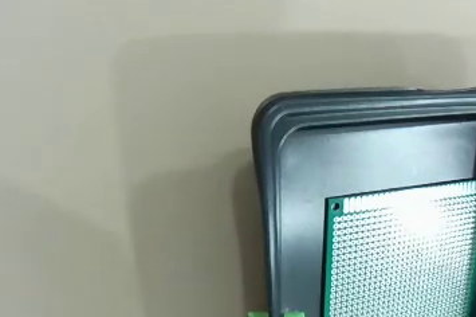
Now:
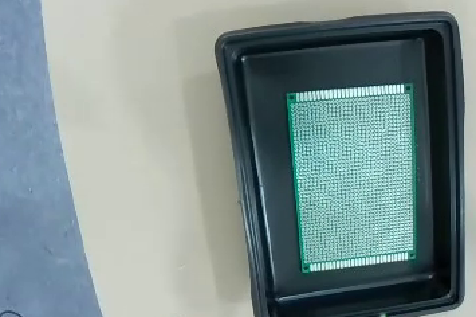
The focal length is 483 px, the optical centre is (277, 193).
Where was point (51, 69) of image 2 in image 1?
out of view
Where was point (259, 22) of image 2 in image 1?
[294, 70]
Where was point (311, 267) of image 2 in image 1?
out of view
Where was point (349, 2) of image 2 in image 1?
[423, 50]
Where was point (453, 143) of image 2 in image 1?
out of view
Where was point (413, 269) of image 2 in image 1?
out of view
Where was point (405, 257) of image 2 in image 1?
out of view
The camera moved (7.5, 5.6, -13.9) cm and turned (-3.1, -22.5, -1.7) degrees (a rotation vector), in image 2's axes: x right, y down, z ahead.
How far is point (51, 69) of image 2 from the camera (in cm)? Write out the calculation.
Same point in image 1: out of view, so can't triangulate
Depth by eye ≈ 27.7 cm
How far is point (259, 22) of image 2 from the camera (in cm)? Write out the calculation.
Same point in image 1: (294, 70)
Lens distortion: too large to triangulate
Depth by eye ≈ 27.6 cm
